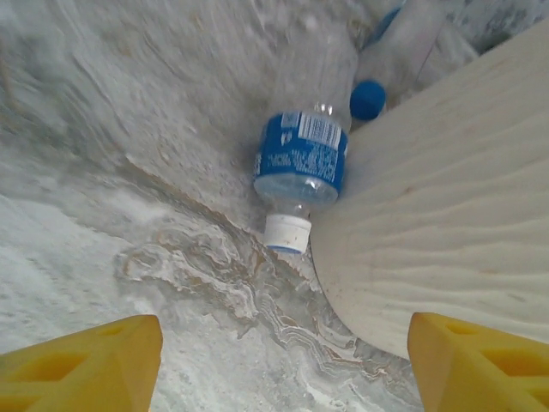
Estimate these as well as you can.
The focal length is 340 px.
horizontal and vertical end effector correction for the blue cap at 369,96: 2.9 inches right, then 1.3 inches up.
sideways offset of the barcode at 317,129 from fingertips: 0.9 inches right.
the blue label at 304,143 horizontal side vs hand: Right.
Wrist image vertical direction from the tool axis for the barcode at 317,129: Up.
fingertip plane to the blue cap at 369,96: 9.3 inches.
